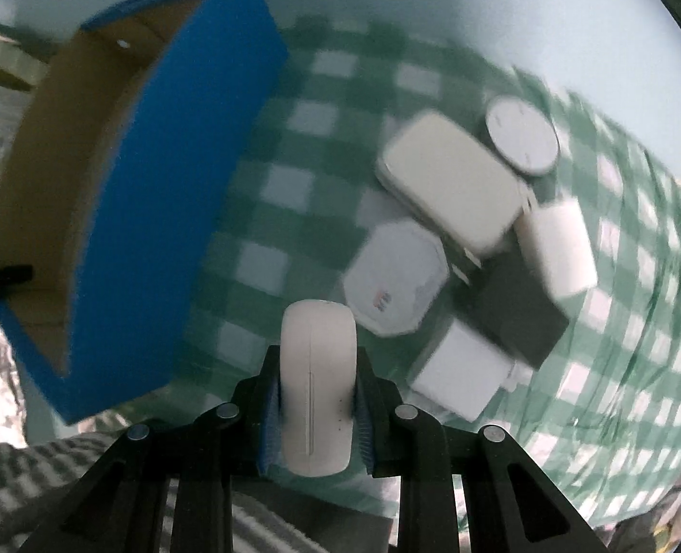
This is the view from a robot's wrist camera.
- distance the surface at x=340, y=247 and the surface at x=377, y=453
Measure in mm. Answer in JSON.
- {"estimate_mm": 121}
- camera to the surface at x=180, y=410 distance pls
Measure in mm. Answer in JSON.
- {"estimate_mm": 175}
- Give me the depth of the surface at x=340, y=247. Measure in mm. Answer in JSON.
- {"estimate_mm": 168}
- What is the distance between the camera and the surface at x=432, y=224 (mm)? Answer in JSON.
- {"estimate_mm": 148}
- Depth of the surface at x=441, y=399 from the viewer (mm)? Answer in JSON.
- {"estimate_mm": 137}
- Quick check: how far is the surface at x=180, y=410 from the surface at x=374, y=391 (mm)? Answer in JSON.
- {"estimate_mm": 164}
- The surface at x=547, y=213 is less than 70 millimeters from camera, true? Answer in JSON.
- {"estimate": false}
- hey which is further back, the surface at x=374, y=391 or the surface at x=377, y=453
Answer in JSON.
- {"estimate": "surface at x=374, y=391"}
